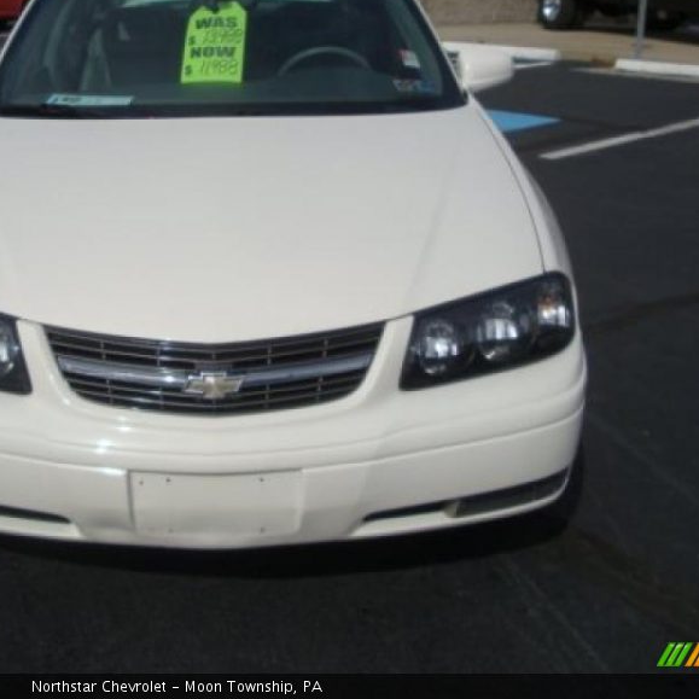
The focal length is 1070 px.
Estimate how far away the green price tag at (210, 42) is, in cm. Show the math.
Edge pixels: (222, 2), (221, 83)
Physical span ≈ 28.9 cm
Span in the image = √((222 − 221)² + (83 − 2)²) = 81 px
Distance = focal length × physical span / span in the image = 1070 × 28.9 / 81 = 381.8 cm
